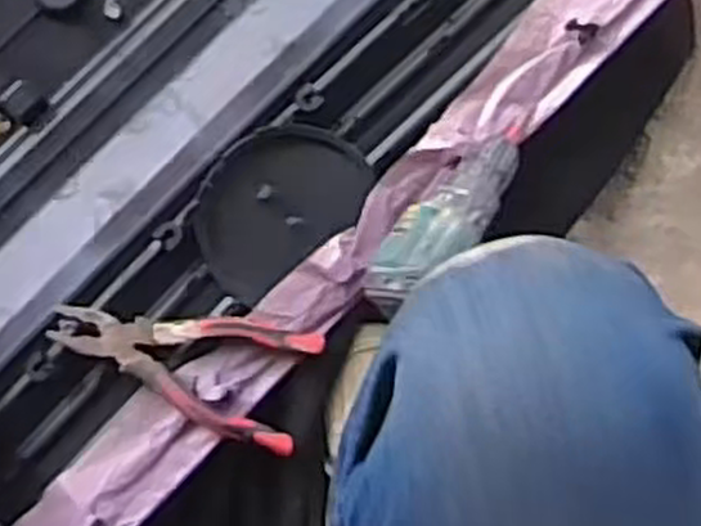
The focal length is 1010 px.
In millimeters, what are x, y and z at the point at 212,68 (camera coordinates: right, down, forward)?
(-108, -152, 782)

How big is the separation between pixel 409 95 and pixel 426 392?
1.445 ft

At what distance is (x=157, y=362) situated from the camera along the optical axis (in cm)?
74.1

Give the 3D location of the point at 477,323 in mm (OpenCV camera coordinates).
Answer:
(45, 22, 363)

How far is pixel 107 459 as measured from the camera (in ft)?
2.42

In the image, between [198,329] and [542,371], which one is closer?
[542,371]

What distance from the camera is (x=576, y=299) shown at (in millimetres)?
365

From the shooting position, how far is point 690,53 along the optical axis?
2.804ft

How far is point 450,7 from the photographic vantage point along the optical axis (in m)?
0.77

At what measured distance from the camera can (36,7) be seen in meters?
0.77

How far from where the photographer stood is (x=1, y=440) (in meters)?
0.72

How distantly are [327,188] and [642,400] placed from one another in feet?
1.44

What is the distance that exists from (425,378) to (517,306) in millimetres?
43

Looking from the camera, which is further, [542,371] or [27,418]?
[27,418]

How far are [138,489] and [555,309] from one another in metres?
0.47

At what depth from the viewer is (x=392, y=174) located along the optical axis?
76.8cm

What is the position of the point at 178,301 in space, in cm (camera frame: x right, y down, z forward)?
(-12.9, 2.9, 75.4)

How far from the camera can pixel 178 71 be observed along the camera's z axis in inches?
31.11

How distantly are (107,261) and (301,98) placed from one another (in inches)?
7.47

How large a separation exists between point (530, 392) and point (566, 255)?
0.214 ft
